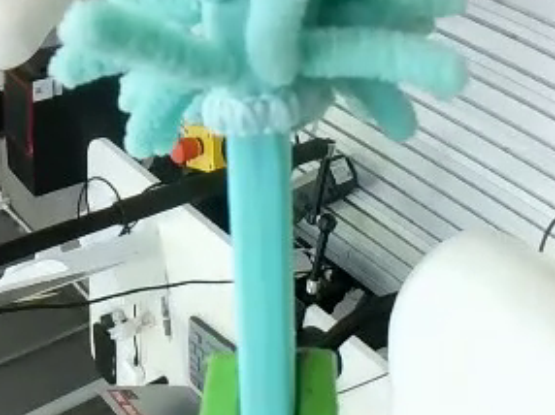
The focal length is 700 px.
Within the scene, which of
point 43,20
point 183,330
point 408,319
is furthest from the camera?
point 183,330

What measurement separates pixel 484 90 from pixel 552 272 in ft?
1.353

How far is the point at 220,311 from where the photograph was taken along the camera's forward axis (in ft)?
3.476

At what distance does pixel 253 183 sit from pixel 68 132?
242.4 centimetres

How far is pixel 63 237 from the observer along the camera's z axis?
590 millimetres

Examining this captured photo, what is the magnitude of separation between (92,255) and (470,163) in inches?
22.38

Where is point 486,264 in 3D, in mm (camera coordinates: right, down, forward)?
(116, 31, 376)

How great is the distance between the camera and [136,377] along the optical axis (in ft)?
4.467

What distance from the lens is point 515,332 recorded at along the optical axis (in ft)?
1.130

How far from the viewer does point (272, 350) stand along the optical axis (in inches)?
4.47

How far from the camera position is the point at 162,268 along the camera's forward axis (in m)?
1.155

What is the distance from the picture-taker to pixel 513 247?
1.274ft

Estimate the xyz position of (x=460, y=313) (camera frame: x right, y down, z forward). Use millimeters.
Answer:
(99, 56, 364)

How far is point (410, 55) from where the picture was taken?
9.6cm

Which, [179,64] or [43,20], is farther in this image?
[43,20]

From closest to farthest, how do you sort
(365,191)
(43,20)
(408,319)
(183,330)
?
(408,319) < (43,20) < (365,191) < (183,330)

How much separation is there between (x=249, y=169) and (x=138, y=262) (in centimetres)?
108.7

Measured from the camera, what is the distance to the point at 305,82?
103 millimetres

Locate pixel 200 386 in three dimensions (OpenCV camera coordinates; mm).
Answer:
(-131, 308, 1171)

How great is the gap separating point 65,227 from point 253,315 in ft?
1.678

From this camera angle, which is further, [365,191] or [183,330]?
[183,330]

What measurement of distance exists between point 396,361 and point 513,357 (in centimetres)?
7.1

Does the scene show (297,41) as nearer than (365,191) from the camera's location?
Yes
